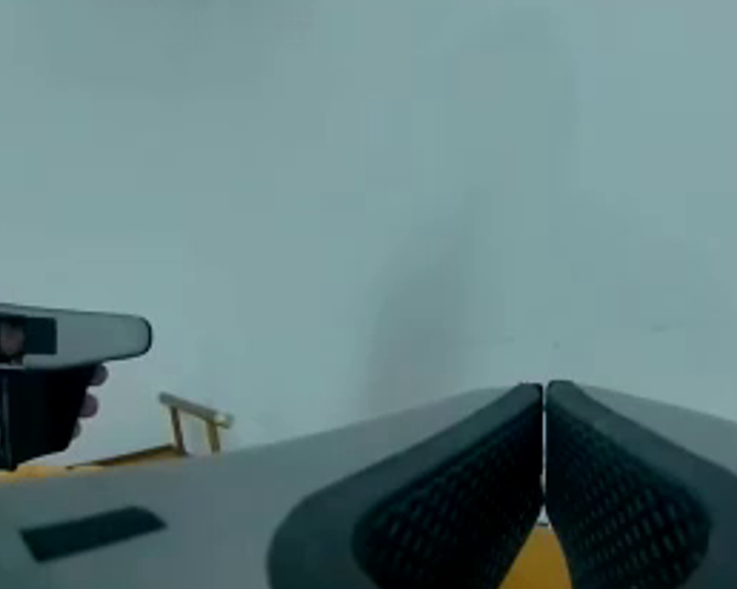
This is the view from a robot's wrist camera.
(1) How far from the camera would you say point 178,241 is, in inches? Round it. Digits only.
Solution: 48
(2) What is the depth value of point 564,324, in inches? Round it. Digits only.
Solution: 21
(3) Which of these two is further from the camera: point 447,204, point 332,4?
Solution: point 332,4
